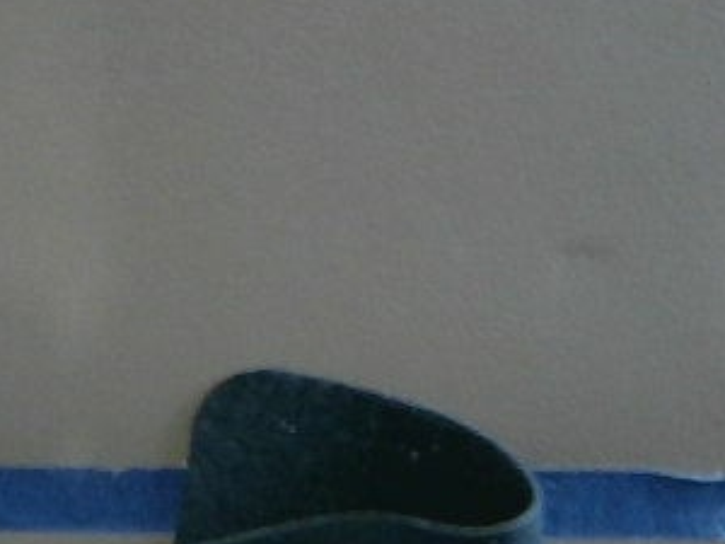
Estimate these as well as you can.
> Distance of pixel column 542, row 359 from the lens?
around 15.7 cm
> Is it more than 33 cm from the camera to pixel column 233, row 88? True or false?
false
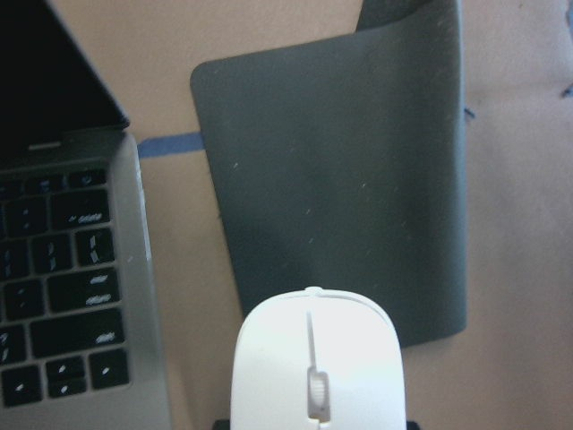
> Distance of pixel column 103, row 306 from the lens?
around 19.5 cm
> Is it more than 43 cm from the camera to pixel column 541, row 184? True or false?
false
